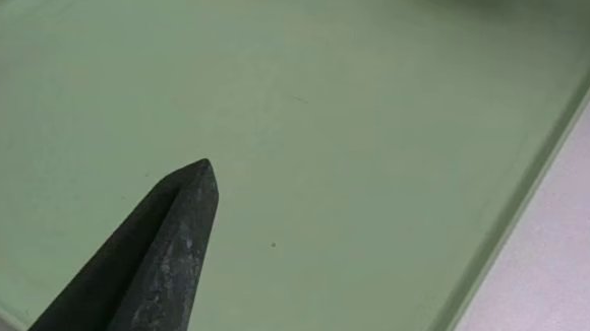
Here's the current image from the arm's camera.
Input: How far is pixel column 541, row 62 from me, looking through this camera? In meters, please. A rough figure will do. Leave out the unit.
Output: 0.36
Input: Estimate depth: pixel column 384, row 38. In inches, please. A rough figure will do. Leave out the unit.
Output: 14
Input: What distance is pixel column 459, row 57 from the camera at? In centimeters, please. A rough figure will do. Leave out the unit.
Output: 36
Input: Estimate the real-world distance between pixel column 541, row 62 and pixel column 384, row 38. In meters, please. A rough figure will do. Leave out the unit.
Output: 0.09
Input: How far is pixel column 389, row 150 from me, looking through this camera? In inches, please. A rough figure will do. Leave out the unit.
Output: 13
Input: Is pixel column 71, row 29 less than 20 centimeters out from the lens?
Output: No
